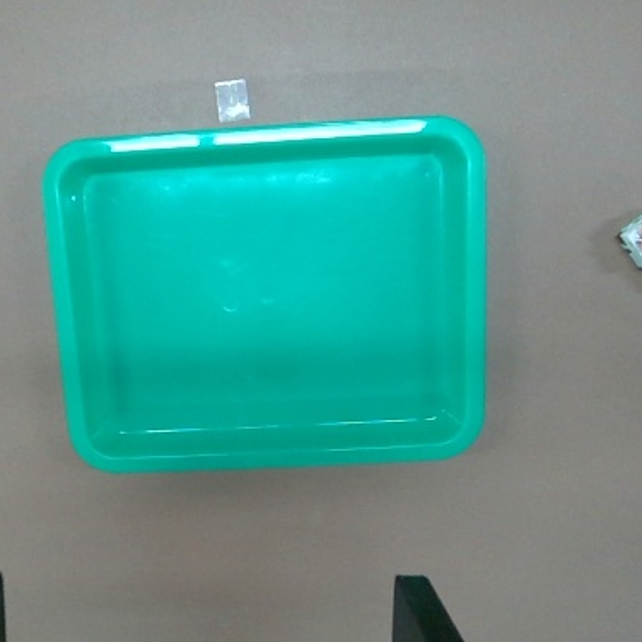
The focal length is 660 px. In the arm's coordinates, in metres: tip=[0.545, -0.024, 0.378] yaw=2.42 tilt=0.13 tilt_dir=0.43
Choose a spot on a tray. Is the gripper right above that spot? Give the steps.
Tray: at (265, 289)
Spot straight below the gripper: (254, 319)
Gap right in the picture ~ 0.009 m
Gap up in the picture ~ 0.024 m
Picture right, in the arm's axes = (cos(yaw), sin(yaw)) = (cos(2.42), sin(2.42)) = (-0.751, 0.661)
Picture up, in the arm's axes = (-sin(yaw), cos(yaw)) = (-0.661, -0.751)
Move = gap right * picture right + gap up * picture up = 0.009 * (-0.751, 0.661) + 0.024 * (-0.661, -0.751) = (-0.023, -0.012) m
New position = tip + move = (0.545, -0.024) + (-0.023, -0.012) = (0.522, -0.036) m
Distance to move = sqrt((-0.023)**2 + (-0.012)**2) = 0.026 m
Lined up (within 0.02 m)? 0.026 >= 0.02, so no
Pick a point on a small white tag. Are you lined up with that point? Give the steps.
Small white tag: at (233, 98)
Spot straight below the gripper: (254, 319)
Gap right in the picture ~ -0.014 m
Gap up in the picture ~ 0.172 m
Picture right, in the arm's axes = (cos(yaw), sin(yaw)) = (cos(2.42), sin(2.42)) = (-0.751, 0.661)
Picture up, in the arm's axes = (-sin(yaw), cos(yaw)) = (-0.661, -0.751)
Move = gap right * picture right + gap up * picture up = -0.014 * (-0.751, 0.661) + 0.172 * (-0.661, -0.751) = (-0.103, -0.138) m
New position = tip + move = (0.545, -0.024) + (-0.103, -0.138) = (0.442, -0.162) m
Distance to move = sqrt((-0.103)**2 + (-0.138)**2) = 0.172 m
Lined up (within 0.02 m)? 0.172 >= 0.02, so no
